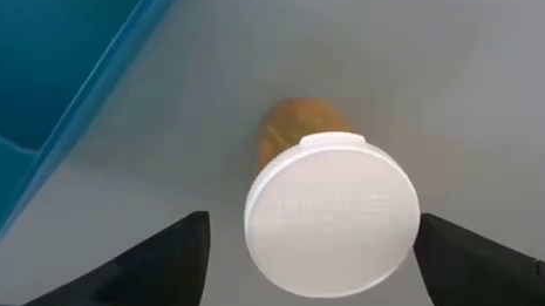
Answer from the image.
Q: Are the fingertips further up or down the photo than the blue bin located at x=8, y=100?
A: down
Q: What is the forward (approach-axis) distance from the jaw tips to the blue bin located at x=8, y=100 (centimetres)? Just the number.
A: 4.5
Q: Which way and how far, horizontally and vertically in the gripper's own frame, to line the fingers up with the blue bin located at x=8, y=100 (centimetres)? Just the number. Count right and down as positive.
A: (-11.3, -2.9)
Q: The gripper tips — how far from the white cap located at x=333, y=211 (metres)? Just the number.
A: 0.020
